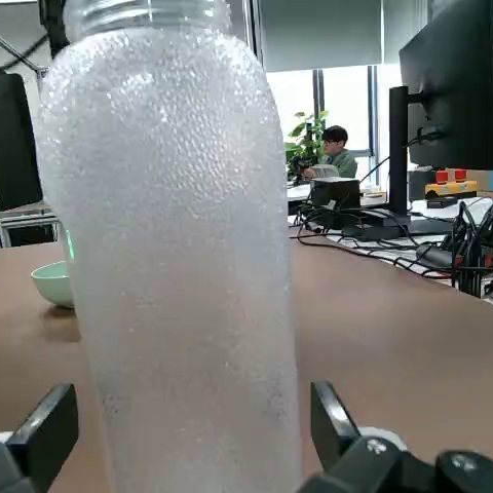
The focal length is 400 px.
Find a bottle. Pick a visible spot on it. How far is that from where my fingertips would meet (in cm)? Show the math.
Where the fingertips would meet: at (197, 387), depth ≈ 15.6 cm
Bottle: at (178, 258), depth ≈ 12.1 cm
Forward = object depth - fingertip depth = 12.1 - 15.6 = -3.5 cm
Right of the fingertips ≈ -0.4 cm
Down from the fingertips ≈ -5.2 cm
Distance = √(forward² + right² + down²) = √((-3.5)² + (-0.4)² + (-5.2)²) = 6.3 cm
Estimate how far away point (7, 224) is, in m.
1.846
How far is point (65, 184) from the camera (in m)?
0.119
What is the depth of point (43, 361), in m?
0.432
